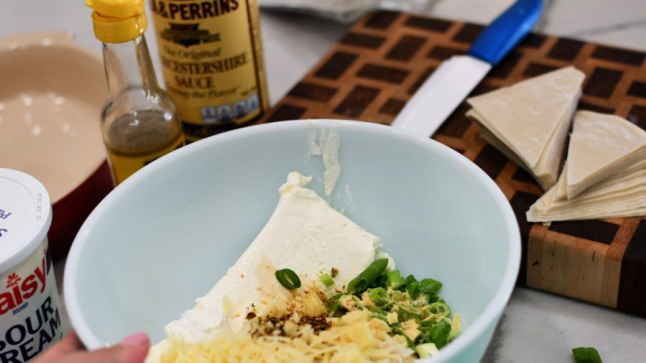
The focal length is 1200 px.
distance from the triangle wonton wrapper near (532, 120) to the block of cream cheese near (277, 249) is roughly 20 cm
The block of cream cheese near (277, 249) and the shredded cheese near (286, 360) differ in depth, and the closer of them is the shredded cheese.
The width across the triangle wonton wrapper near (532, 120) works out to 7 cm.
